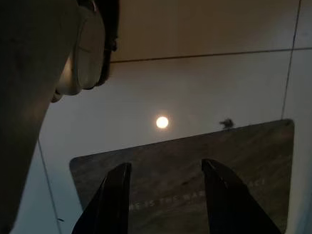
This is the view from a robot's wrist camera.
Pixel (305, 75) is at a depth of 68 cm.
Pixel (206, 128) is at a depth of 70 cm.
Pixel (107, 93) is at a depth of 64 cm.
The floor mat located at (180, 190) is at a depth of 75 cm.
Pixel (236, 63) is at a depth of 65 cm.
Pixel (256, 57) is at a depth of 65 cm.
